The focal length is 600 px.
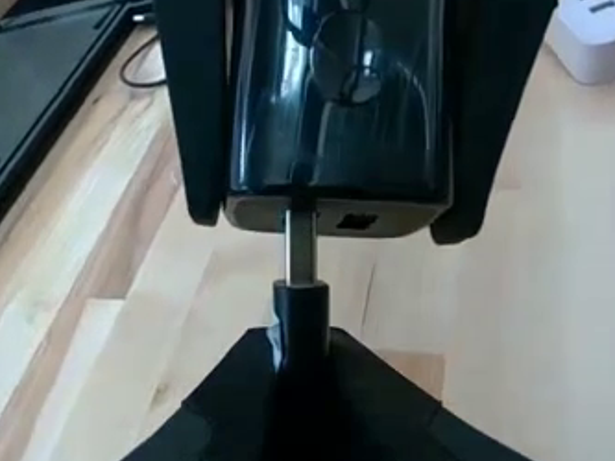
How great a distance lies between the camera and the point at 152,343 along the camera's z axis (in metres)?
0.320

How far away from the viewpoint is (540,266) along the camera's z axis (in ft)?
0.954

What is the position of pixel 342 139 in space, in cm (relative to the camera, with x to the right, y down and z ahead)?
(0.4, -1.2, 8.2)

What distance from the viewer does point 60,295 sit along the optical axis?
1.205ft

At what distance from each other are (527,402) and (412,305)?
6.8 centimetres

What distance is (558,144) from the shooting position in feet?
1.113

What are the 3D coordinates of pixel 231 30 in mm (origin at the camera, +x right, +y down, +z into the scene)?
(-11, -30, 89)

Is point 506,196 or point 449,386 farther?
point 506,196

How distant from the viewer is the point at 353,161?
0.269 ft

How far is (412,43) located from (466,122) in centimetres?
1.4

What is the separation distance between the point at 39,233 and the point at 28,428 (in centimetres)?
16.3

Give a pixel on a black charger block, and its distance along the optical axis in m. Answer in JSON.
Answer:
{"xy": [340, 78], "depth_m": 0.083}

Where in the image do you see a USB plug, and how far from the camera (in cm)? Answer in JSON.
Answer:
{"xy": [300, 305], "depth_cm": 8.7}

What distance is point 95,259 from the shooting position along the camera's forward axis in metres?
0.382

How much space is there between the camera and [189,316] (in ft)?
1.072

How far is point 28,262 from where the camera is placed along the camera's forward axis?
1.307 feet

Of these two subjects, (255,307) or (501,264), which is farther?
(255,307)

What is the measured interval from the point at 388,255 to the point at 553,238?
0.078 metres

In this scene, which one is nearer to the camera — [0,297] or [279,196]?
[279,196]
